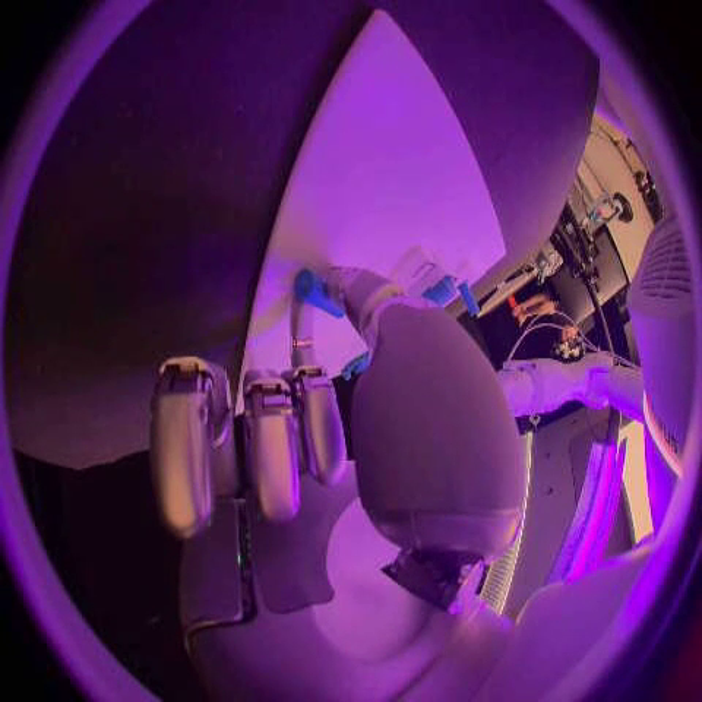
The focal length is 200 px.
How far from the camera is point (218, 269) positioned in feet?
0.271

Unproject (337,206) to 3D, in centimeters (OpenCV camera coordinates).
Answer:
(-0.4, -5.4, 8.4)

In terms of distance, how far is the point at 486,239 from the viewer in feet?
0.607

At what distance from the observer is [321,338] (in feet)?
0.663

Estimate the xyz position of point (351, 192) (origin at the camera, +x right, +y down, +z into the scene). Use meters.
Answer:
(0.003, -0.058, 0.080)

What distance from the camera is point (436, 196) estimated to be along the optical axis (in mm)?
103

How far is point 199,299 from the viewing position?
8.9 centimetres

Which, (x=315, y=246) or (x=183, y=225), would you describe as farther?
(x=315, y=246)

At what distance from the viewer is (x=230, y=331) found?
0.125 m

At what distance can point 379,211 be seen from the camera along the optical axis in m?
0.097

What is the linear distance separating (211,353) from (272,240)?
0.096m

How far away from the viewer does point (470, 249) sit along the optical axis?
18.7cm

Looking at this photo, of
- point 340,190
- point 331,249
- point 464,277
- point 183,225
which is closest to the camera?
point 183,225

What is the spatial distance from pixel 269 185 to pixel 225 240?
0.028 m

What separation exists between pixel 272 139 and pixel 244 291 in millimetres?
70

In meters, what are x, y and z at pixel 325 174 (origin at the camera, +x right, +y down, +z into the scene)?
(-0.008, -0.057, 0.068)

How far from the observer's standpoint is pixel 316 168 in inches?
2.54

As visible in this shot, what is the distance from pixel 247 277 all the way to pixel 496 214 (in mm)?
227

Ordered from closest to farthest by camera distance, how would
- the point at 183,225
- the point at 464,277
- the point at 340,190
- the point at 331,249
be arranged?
the point at 183,225
the point at 340,190
the point at 331,249
the point at 464,277

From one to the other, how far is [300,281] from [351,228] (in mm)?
37

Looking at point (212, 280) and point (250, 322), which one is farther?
point (250, 322)

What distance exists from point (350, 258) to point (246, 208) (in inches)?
2.72
